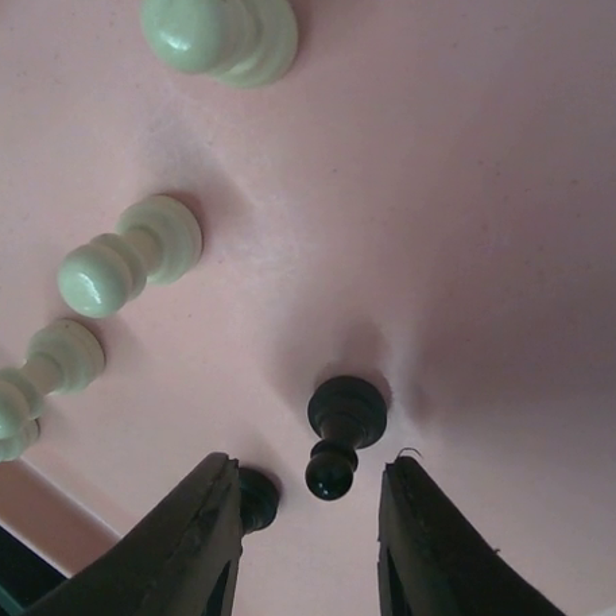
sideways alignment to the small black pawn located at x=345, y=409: 0.6 centimetres to the right.
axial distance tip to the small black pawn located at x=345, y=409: 1.0 centimetres.
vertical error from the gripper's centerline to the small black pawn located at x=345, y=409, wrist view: 0.9 centimetres up.
